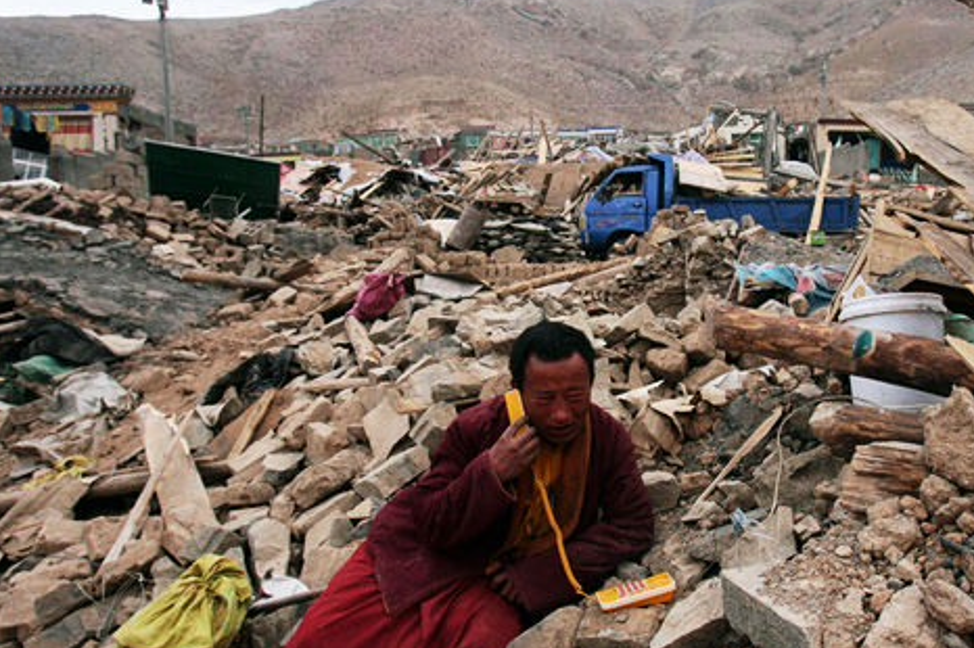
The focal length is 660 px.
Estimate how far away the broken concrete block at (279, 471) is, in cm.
425.0
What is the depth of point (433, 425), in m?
3.80
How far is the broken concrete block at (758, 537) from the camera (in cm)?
218.8
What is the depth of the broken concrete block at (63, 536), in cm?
388.7
